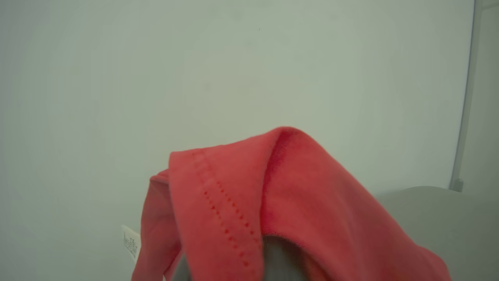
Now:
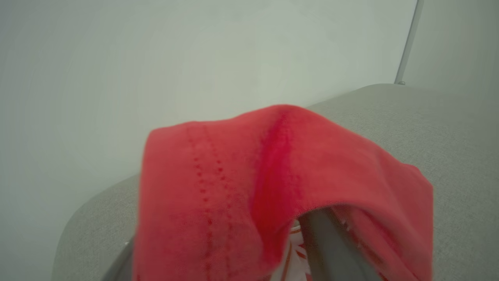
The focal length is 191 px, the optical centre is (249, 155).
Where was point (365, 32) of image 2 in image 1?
[390, 152]
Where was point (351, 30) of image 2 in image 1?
[375, 152]
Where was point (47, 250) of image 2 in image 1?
out of view
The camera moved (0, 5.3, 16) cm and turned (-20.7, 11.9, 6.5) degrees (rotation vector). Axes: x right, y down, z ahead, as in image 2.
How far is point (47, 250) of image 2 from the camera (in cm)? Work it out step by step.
Same point in image 1: out of view, so can't triangulate
Estimated depth ≈ 37.4 cm
